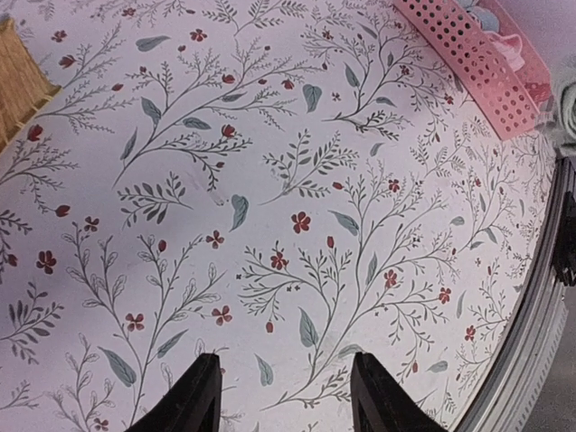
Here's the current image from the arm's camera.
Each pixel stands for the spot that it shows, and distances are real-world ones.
Give me the direct distance from the spot at pixel (159, 391) to the spot at pixel (136, 123).
8 inches

Give me the direct distance from the spot at pixel (137, 262) to the spot at pixel (496, 355).
16 inches

Give me the direct distance from the spot at pixel (531, 300) to the spot at pixel (149, 89).
21 inches

Depth estimate for the spot at pixel (65, 124), please.
8 inches

How far into the scene is the spot at pixel (136, 123), counting from the camera?
8 inches

